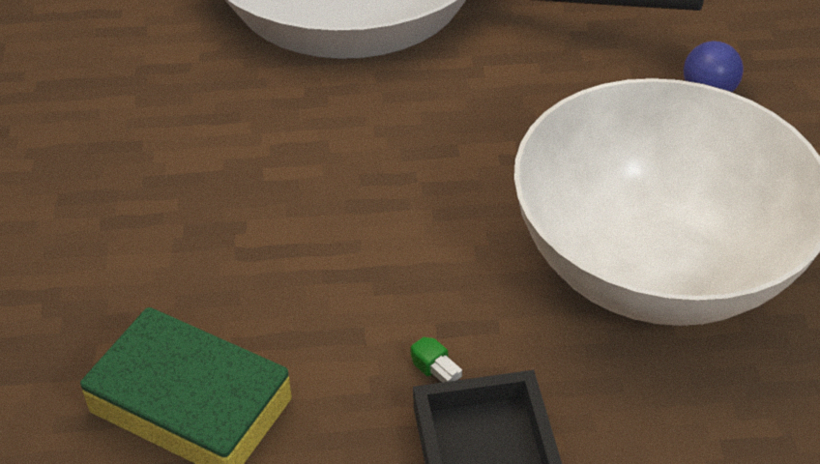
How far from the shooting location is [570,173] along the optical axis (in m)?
0.798

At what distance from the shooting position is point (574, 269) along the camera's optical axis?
0.686 metres

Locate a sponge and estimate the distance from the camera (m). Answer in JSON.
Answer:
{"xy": [187, 390], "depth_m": 0.678}

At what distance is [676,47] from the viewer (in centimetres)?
93.9

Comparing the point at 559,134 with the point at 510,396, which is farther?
the point at 559,134

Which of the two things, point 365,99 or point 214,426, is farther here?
point 365,99

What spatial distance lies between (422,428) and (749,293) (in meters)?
0.198

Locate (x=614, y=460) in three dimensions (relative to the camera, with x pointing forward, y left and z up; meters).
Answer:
(0.678, -0.116, -0.130)

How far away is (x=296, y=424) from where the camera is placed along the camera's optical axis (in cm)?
69.6

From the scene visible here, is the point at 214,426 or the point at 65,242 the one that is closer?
the point at 214,426

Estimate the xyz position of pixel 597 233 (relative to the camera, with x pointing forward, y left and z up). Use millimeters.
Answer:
(794, -124, -1)

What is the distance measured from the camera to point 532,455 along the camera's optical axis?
677 mm

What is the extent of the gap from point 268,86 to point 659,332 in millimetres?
355

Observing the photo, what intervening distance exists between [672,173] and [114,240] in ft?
1.241

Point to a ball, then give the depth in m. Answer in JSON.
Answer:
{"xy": [714, 66], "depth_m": 0.865}

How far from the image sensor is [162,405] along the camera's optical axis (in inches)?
26.40

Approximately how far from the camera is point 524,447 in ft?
2.235

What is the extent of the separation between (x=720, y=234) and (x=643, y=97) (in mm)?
105

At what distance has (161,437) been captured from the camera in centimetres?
67.4
